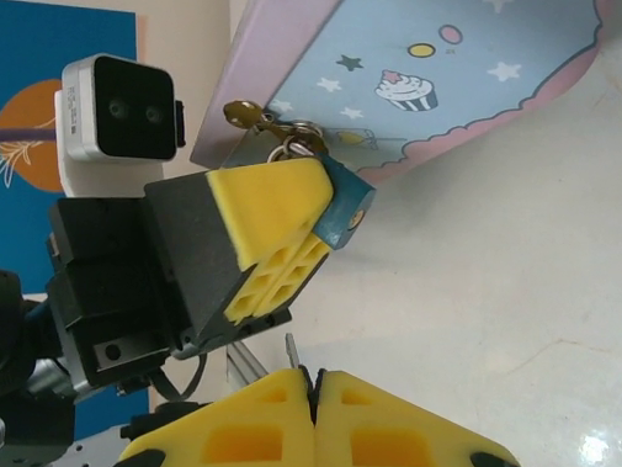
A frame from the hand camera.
How long would a straight line from point (339,196) to point (11,455) be, in centimeters? 23
What distance separates point (11,455) from the camera, in centimeters? 25
Report the depth value at point (620,312). In centimeters, please. 15
Which one is closer up, point (452,219) or point (179,186)? point (179,186)
